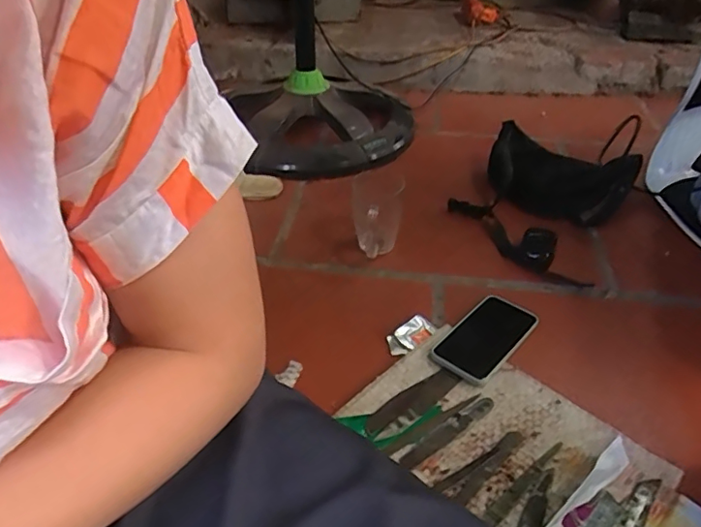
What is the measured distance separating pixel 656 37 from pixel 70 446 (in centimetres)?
155.1

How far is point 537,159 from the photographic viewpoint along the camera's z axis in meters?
0.991

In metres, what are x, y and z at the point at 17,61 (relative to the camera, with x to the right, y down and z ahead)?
(-0.102, -0.062, 0.167)

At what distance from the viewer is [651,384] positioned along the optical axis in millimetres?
670

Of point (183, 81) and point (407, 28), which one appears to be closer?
point (183, 81)

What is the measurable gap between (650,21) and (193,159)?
152.9 cm

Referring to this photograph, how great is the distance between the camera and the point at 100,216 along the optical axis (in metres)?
0.215

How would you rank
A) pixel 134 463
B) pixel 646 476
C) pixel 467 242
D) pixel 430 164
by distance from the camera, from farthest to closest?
pixel 430 164 > pixel 467 242 > pixel 646 476 > pixel 134 463

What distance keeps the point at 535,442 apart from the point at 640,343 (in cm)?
23.9

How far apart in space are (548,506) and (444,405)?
0.147m

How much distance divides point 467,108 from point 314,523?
3.811 ft

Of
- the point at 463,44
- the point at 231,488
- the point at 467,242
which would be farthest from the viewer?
the point at 463,44

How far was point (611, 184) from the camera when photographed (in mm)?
873

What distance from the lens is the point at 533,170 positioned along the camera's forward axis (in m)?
0.992

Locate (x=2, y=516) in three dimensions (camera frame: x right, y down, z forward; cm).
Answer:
(-13.3, 9.7, 20.7)

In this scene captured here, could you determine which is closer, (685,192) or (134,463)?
(134,463)

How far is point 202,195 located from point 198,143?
2.1 centimetres

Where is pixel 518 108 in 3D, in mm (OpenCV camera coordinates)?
(395, -365, 1277)

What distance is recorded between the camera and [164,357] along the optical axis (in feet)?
0.872

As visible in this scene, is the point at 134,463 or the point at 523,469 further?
the point at 523,469

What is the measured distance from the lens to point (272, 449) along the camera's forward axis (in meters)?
0.318

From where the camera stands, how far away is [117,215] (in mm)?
217

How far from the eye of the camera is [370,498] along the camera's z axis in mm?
284
